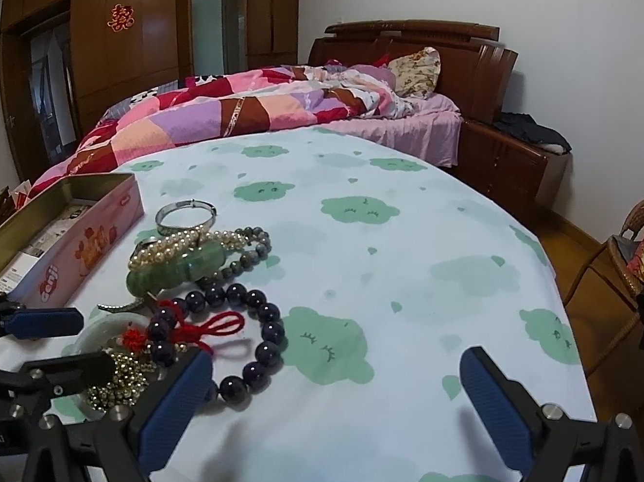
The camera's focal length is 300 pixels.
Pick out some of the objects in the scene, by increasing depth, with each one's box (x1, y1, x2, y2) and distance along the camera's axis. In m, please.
1. dark bead bracelet: [146, 281, 285, 406], 0.128 m
2. green stone bracelet: [126, 241, 226, 298], 0.172 m
3. silver bangle: [155, 199, 217, 236], 0.244 m
4. colorful patchwork quilt: [30, 66, 414, 197], 1.038 m
5. wooden nightstand: [449, 120, 569, 228], 1.161 m
6. yellow patterned cushion: [386, 47, 441, 97], 1.410 m

